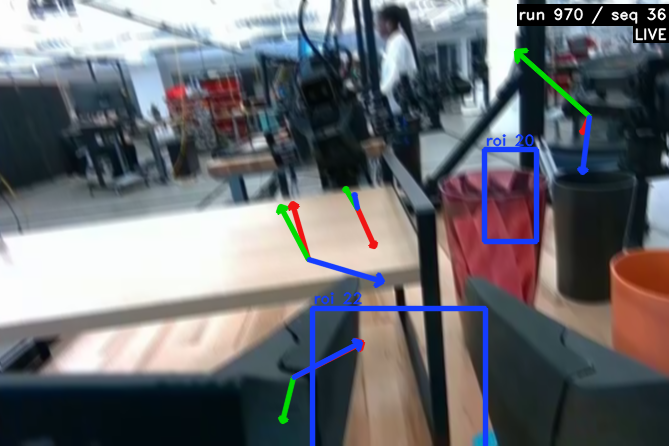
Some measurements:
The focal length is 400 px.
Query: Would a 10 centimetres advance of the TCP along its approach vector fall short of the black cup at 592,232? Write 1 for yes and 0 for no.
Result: 1
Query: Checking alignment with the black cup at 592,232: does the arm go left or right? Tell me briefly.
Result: The lateral correction needed for the black cup at 592,232 is to the right.
